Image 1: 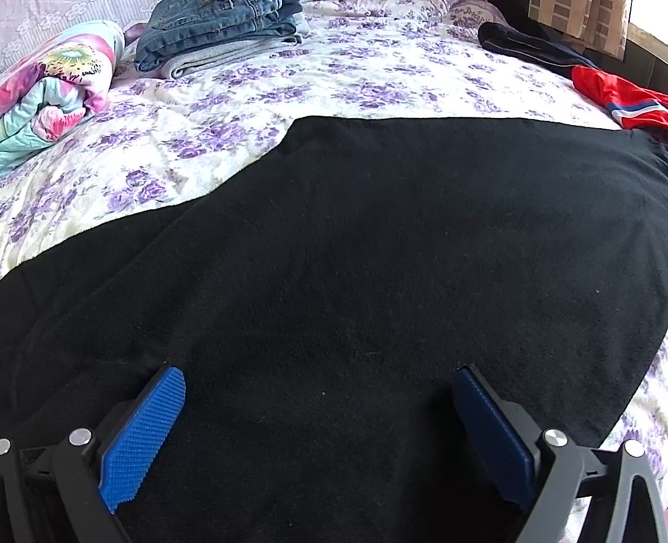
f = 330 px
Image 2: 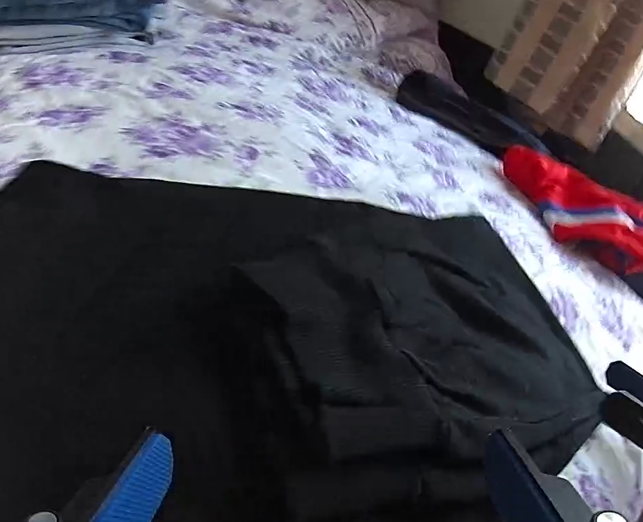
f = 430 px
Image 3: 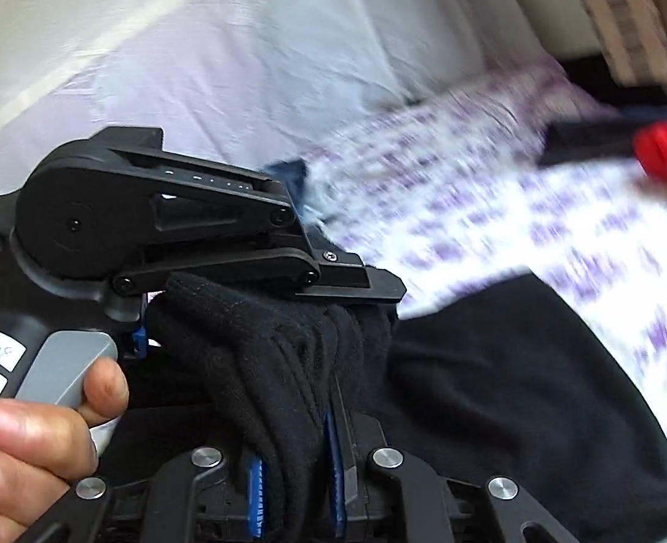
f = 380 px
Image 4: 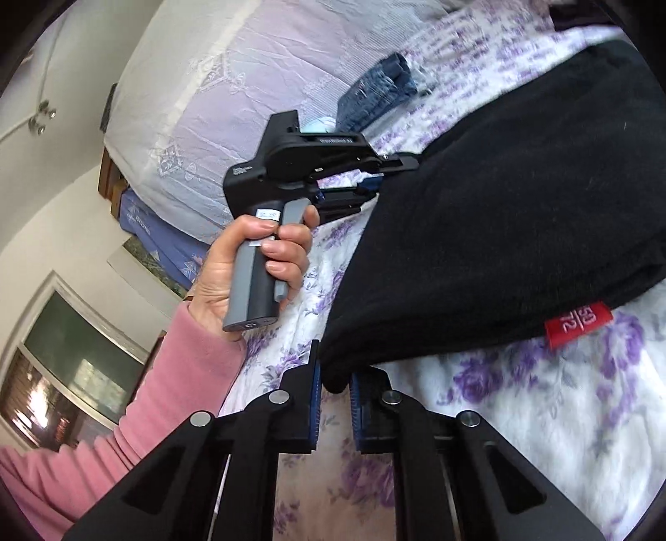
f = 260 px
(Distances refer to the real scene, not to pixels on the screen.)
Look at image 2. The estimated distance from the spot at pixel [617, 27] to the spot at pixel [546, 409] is 34.8 in.
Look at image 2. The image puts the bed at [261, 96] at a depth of 16.2 in.
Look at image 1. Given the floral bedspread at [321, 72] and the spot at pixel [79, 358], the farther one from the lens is the floral bedspread at [321, 72].
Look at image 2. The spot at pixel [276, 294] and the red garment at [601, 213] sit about 18.8 in from each other.
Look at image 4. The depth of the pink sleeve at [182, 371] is 8.2 in.
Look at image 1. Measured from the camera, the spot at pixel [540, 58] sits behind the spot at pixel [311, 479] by 14.3 in.
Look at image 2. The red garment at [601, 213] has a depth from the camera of 17.9 in.
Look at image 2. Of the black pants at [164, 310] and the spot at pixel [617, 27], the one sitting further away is the spot at pixel [617, 27].
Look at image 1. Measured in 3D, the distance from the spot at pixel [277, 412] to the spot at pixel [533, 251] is 5.6 in.
